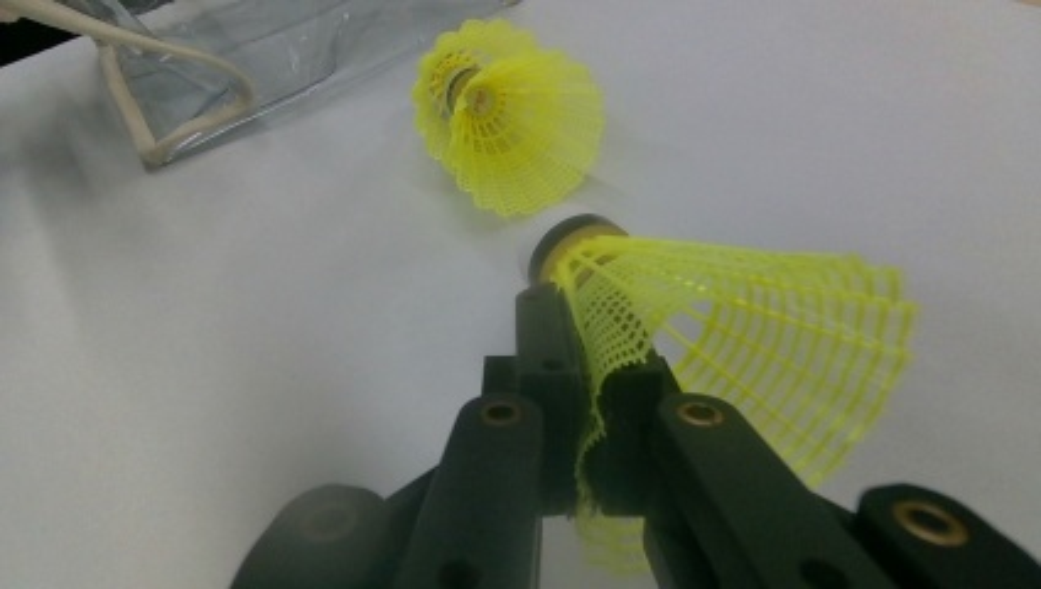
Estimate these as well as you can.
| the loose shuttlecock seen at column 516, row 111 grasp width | 8.2 cm |
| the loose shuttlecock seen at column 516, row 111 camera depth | 23.5 cm |
